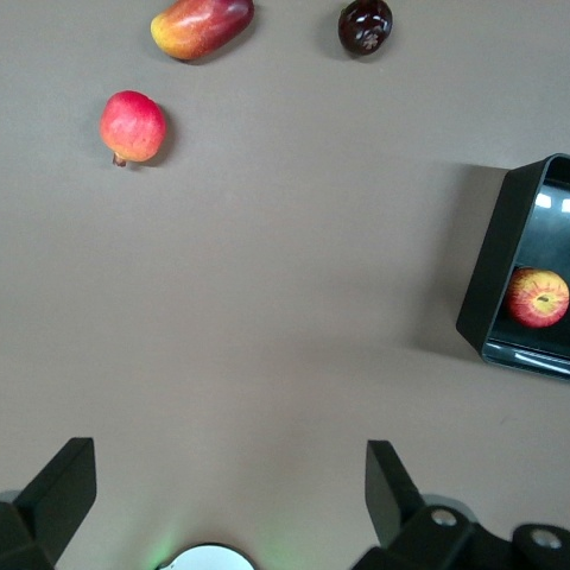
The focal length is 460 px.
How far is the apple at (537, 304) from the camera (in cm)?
55.4
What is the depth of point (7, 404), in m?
0.667
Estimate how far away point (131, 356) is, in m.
0.649
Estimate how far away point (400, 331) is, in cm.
63.2
